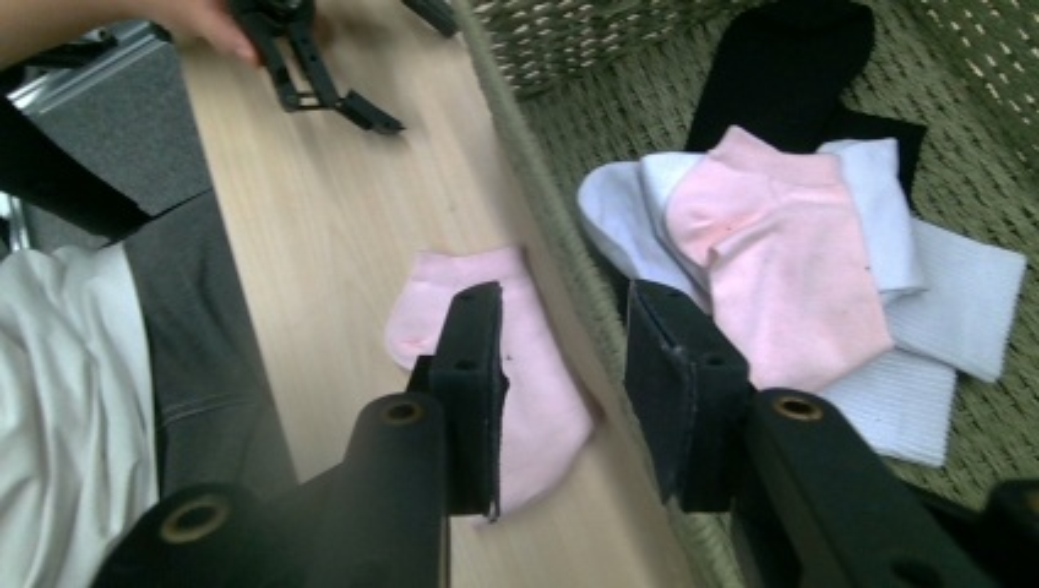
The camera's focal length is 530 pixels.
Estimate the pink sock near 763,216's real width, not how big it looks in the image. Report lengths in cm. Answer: Around 8.4 cm, I'd say.
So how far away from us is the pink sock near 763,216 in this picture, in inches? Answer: Close to 10.4 in.
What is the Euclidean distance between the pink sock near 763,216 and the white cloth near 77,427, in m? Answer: Best guess: 0.456 m.
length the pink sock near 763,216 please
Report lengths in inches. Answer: That's around 5.0 in.
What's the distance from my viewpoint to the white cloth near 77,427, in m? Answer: It's roughly 0.364 m from the lens.
